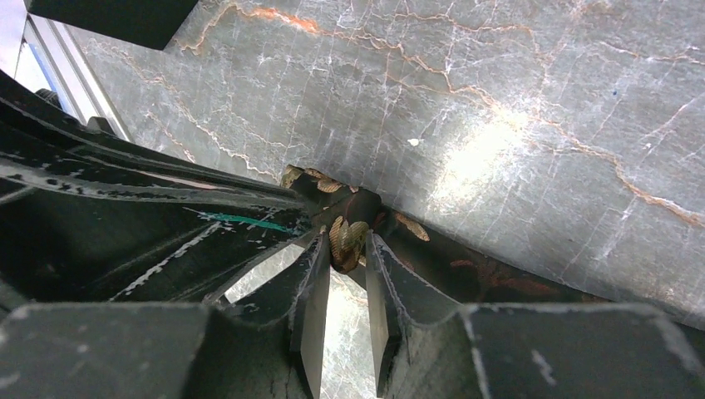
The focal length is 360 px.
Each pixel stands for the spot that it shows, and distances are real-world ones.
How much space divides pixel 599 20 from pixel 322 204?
0.392ft

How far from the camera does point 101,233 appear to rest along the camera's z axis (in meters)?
0.095

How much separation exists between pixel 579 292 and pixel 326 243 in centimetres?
8.9

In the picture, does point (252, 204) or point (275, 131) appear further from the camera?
point (275, 131)

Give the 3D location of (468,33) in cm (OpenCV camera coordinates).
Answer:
(4.7, -6.7, 14.2)

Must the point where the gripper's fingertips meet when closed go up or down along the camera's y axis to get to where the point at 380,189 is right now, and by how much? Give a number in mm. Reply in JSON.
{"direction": "up", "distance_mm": 22}

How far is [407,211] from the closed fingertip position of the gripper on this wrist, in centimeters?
3.2

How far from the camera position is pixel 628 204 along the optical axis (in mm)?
117

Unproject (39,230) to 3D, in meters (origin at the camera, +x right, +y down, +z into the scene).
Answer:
(-0.075, 0.007, 0.086)

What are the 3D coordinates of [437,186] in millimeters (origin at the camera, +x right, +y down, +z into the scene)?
(37, -6, 153)

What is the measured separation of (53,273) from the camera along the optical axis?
9.3 cm

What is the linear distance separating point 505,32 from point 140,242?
145 millimetres

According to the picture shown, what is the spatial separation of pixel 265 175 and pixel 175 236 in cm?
10.3

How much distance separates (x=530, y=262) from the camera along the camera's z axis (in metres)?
0.135

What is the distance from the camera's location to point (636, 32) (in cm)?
11.4

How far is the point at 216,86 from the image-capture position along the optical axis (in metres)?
0.231

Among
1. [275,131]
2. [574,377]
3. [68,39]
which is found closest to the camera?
[574,377]

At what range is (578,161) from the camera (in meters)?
0.124

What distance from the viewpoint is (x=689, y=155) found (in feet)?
0.356

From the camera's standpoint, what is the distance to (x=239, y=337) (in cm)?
4.1

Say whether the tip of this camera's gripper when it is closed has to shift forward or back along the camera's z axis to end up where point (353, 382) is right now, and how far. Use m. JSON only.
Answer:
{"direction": "forward", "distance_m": 0.034}

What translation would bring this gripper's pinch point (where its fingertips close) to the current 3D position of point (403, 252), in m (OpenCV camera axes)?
(0.023, 0.004, -0.003)

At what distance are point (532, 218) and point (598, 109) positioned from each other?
0.043 meters

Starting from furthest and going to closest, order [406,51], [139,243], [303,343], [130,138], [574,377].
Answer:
[130,138], [406,51], [139,243], [303,343], [574,377]

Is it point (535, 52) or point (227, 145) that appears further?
point (227, 145)

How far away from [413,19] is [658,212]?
0.116 m

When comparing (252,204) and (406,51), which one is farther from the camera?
(406,51)
